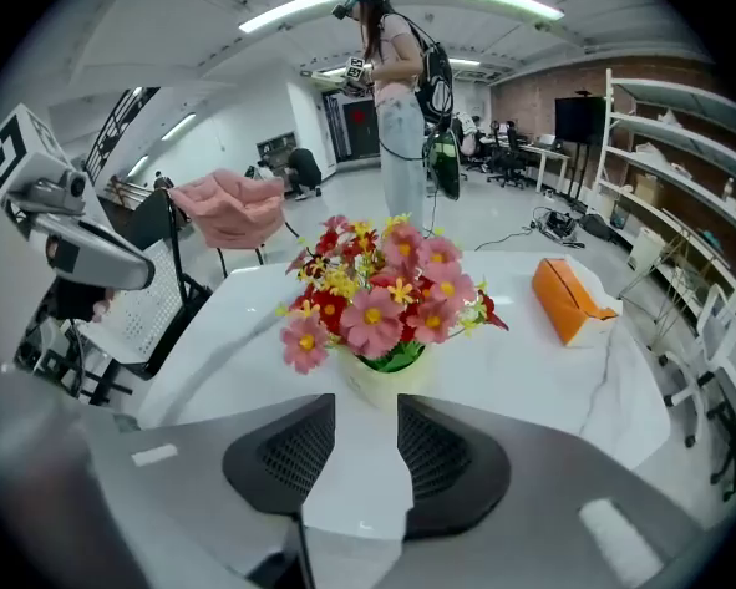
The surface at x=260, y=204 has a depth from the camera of 4.0 feet.
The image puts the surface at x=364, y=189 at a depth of 9.4 feet.
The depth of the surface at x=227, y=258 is 5.7 feet.
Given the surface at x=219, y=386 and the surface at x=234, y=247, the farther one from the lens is the surface at x=234, y=247.
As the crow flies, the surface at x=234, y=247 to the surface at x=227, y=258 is 2.7 feet.
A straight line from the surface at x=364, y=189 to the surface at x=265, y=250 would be 6.5 feet long.
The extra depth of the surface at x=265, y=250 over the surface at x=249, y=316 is 4.3 feet.
